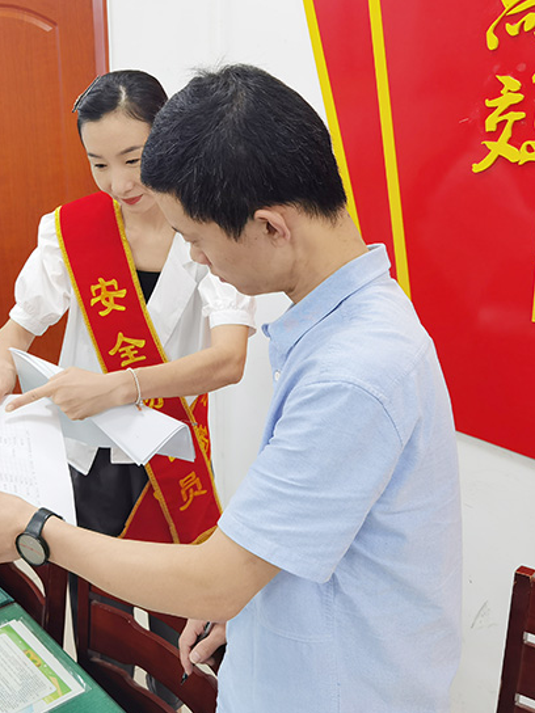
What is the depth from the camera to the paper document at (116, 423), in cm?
117.0
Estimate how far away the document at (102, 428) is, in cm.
117.0
